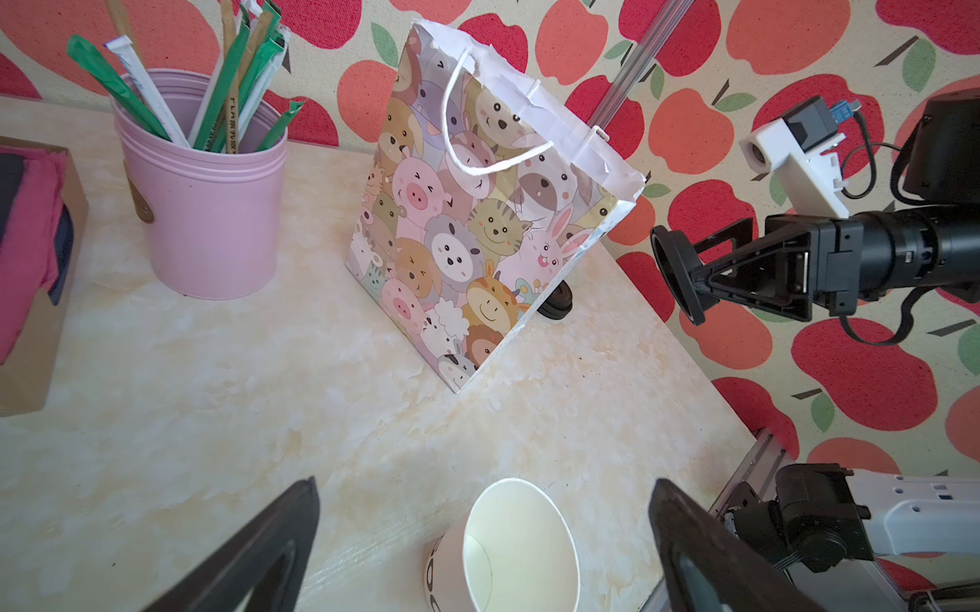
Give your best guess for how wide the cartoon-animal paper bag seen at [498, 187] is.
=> Around 28.7 centimetres
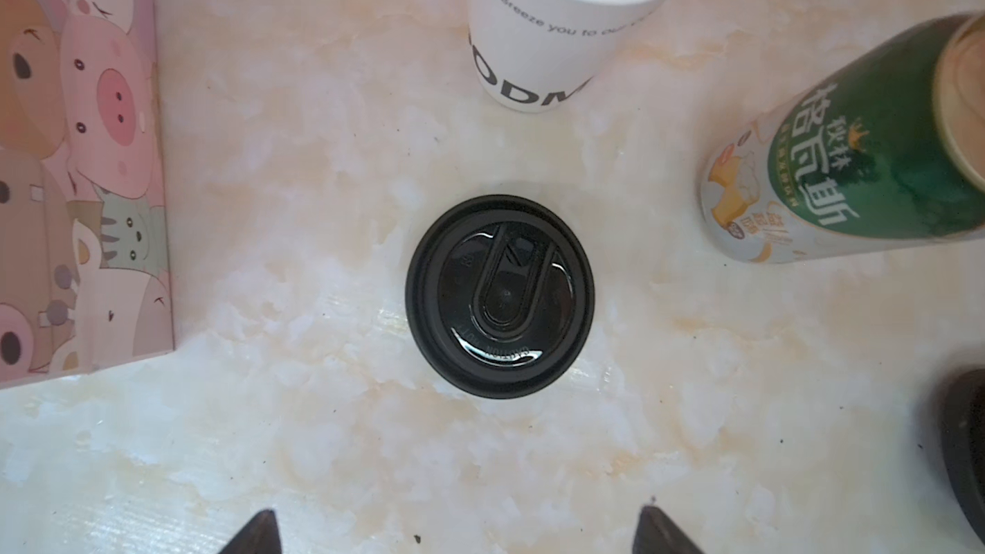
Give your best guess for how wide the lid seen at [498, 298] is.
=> Around 8.6 centimetres
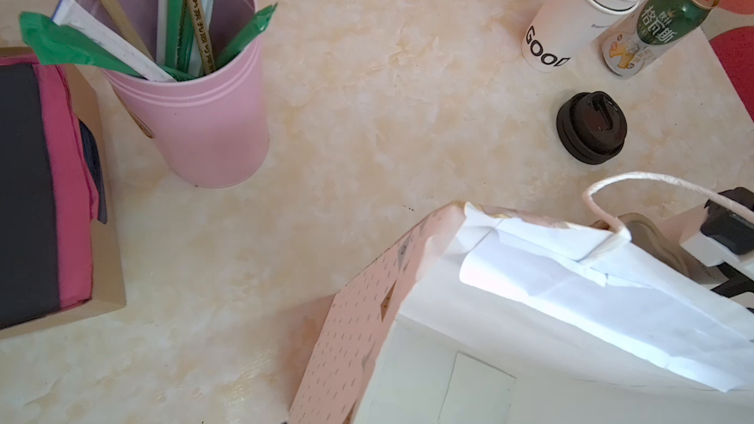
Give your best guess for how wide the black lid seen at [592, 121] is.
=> Around 8.5 centimetres
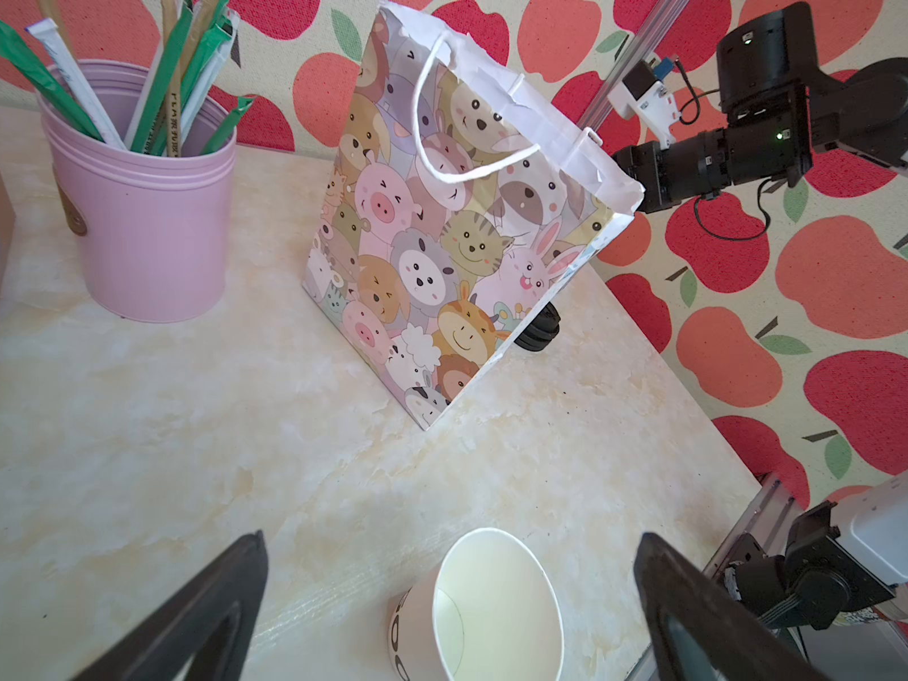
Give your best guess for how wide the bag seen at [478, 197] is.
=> Around 28.8 centimetres
